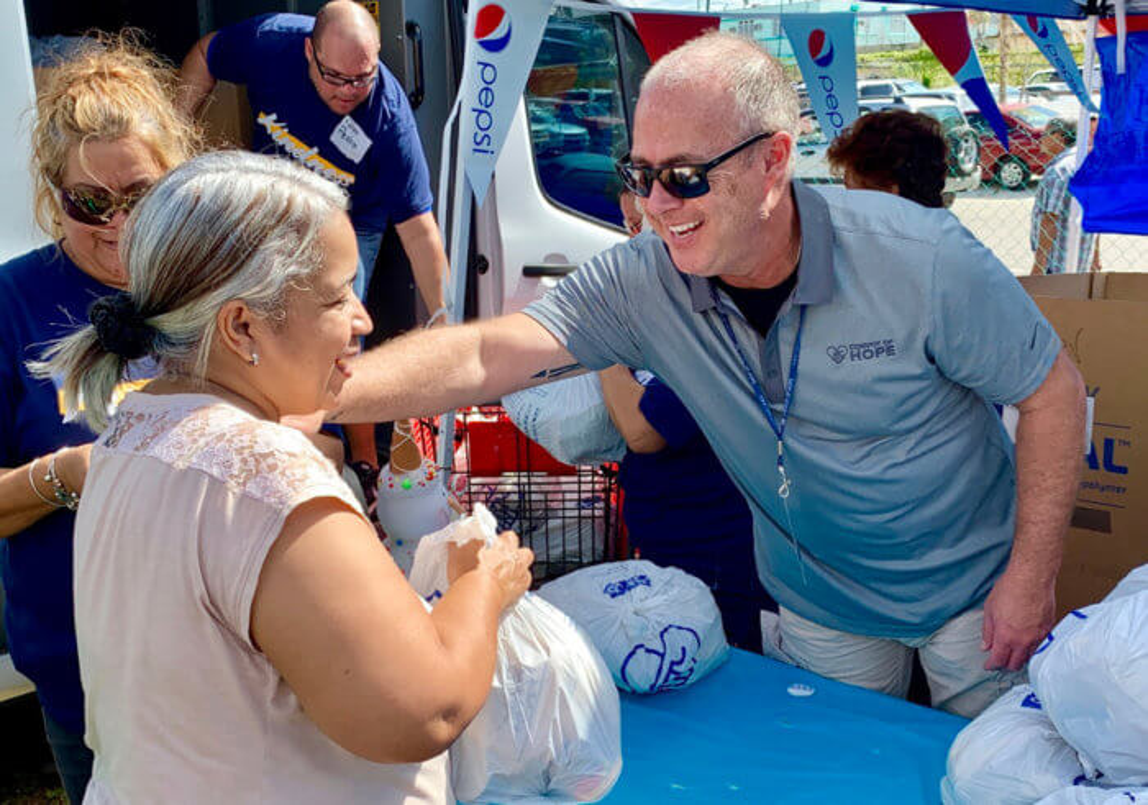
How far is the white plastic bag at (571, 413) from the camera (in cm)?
282.4
